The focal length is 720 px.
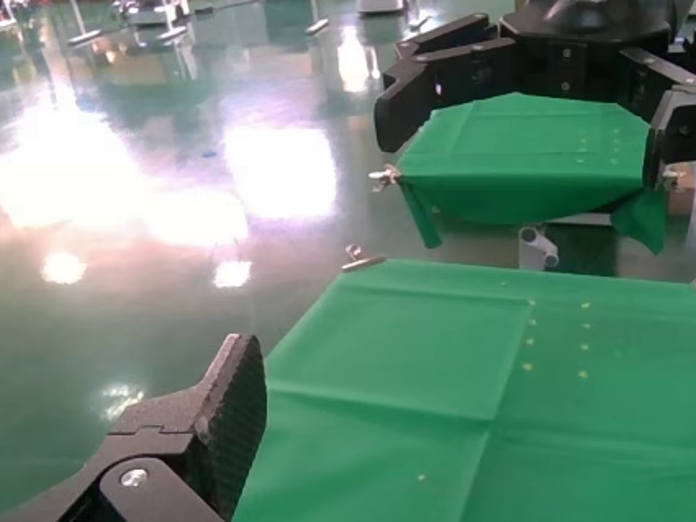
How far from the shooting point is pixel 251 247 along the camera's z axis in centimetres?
266.2

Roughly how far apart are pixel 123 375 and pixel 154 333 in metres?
0.203

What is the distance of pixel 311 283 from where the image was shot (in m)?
2.400

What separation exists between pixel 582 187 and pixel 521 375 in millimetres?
617

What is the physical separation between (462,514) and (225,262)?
1984mm

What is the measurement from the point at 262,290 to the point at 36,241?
97.5cm

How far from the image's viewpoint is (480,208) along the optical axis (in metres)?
1.456

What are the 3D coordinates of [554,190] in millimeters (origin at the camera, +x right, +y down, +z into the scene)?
(408, -139, 1377)

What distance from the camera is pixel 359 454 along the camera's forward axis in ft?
2.514

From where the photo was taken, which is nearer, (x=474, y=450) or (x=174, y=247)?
(x=474, y=450)

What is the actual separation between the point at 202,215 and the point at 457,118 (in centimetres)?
150.6

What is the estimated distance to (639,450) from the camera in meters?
0.729

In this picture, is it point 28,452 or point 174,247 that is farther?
point 174,247

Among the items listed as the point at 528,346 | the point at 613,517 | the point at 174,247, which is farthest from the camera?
the point at 174,247

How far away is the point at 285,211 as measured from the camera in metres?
2.902

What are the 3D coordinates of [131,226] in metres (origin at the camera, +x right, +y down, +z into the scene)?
(-0.810, -0.123, 2.873)

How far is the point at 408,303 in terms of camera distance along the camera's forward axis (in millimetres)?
1017

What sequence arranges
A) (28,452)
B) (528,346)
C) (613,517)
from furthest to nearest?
(28,452)
(528,346)
(613,517)

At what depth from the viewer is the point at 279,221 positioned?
2827 millimetres

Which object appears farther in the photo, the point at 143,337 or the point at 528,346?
the point at 143,337

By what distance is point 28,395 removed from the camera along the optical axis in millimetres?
2002

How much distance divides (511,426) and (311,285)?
1633 millimetres

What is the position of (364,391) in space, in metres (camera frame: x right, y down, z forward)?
(0.022, 0.159, 0.856)
